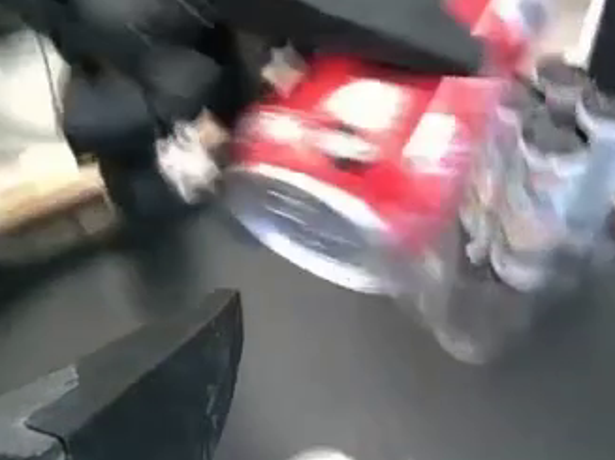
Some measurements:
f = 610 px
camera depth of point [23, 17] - 23.5 cm
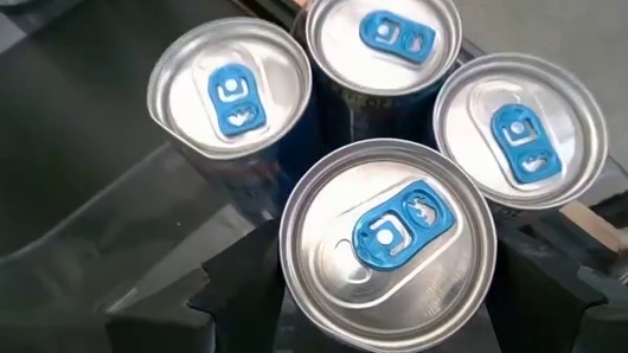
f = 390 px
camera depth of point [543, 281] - 6.9 cm
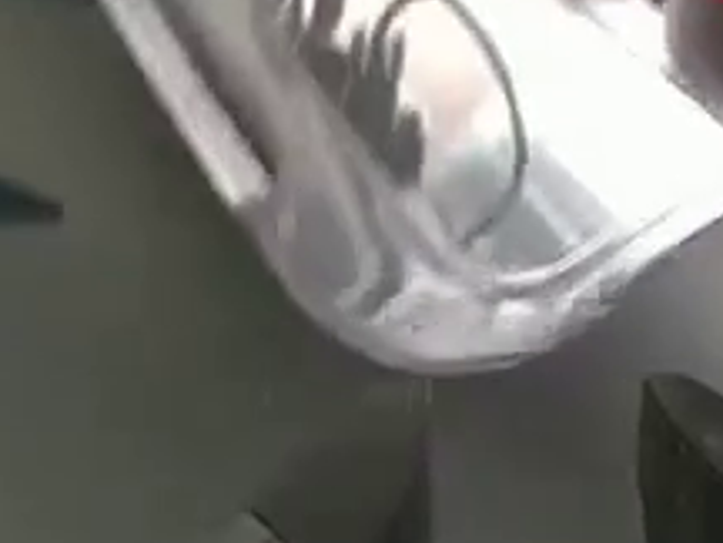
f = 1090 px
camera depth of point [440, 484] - 26.9 cm
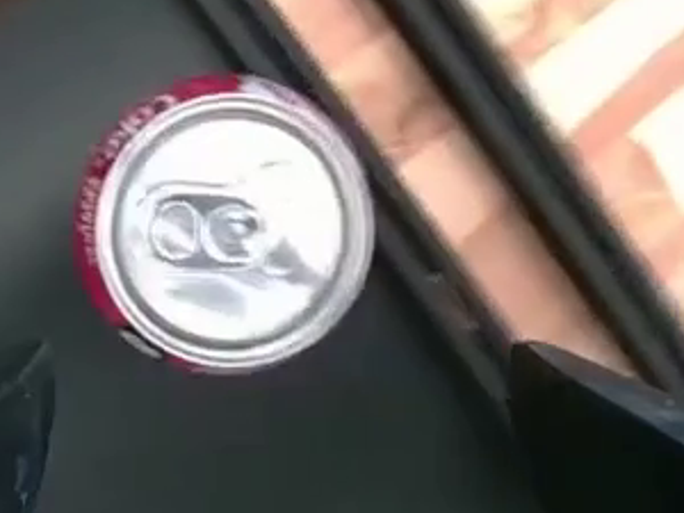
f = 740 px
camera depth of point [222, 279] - 14.1 cm
